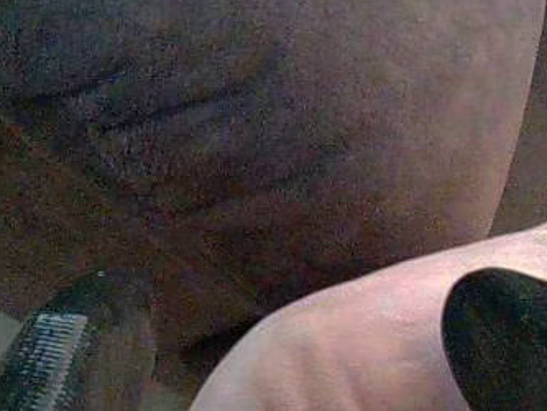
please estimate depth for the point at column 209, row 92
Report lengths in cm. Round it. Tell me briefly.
It's 20 centimetres away.

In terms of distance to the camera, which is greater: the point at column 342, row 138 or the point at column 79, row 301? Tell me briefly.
The point at column 342, row 138 is farther.

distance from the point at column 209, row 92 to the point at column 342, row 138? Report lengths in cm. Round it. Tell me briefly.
The distance is about 5 centimetres.

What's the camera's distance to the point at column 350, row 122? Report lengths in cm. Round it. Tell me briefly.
I'd say 21 centimetres.

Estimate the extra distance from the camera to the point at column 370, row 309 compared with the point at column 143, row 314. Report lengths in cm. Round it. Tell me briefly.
3 centimetres farther.

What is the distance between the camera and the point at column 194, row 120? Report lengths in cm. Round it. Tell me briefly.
Roughly 20 centimetres from the viewpoint.

